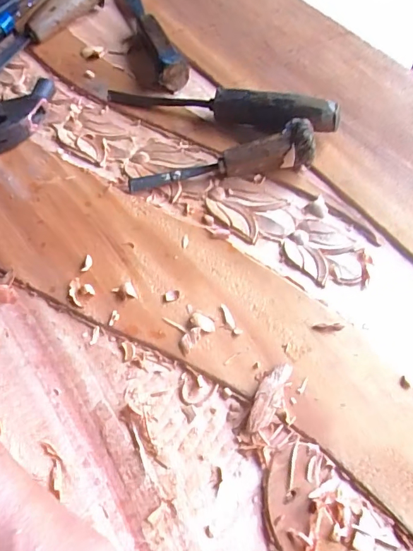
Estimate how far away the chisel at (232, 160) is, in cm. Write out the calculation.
Edges: (129, 192), (312, 125)
Real span: about 18.6 cm
Span in pixels = sqrt((312 - 129)^2 + (192 - 125)^2) = 195 px
Focal length: about 440 px
Distance = focal length * real span / span in pixels = 440 * 18.6 / 195 = 42.0 cm
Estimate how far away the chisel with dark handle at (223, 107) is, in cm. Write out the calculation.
Edges: (107, 97), (339, 118)
Real span: about 24.1 cm
Span in pixels = sqrt((339 - 107)^2 + (118 - 97)^2) = 233 px
Distance = focal length * real span / span in pixels = 440 * 24.1 / 233 = 45.5 cm
